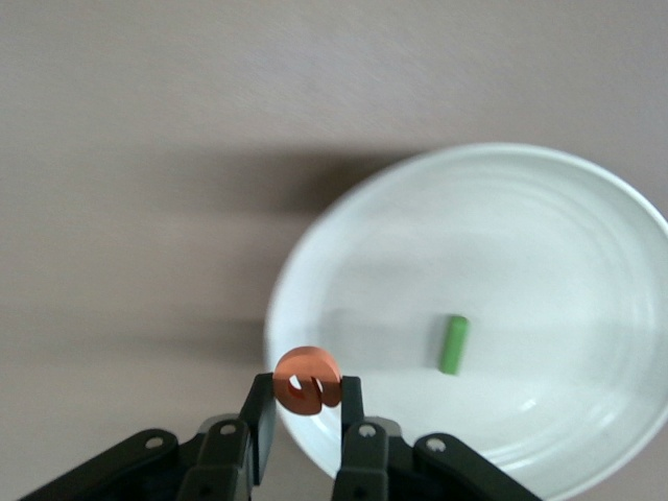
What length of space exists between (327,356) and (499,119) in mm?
129

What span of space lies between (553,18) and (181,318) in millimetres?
227

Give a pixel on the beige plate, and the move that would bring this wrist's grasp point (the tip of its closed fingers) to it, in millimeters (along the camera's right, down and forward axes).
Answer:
(585, 210), offset (124, -79, 18)

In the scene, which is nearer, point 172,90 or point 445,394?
point 172,90

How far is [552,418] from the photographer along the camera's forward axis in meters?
0.220

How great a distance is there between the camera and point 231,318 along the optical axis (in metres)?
0.216

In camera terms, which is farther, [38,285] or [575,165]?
[38,285]

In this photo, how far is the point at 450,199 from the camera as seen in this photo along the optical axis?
0.187m

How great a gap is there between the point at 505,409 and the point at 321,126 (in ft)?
0.590

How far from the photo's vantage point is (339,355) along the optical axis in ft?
0.702

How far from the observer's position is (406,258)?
199mm

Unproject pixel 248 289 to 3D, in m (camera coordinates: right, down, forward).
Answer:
(-0.046, 0.020, 0.210)

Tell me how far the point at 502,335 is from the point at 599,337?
0.162 feet

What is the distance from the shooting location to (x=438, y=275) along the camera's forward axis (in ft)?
0.660

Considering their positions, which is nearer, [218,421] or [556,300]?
[218,421]

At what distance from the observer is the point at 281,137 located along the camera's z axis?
187mm

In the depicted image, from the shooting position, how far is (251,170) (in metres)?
0.192

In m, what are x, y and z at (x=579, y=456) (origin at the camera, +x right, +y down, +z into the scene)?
(0.130, 0.109, 0.214)
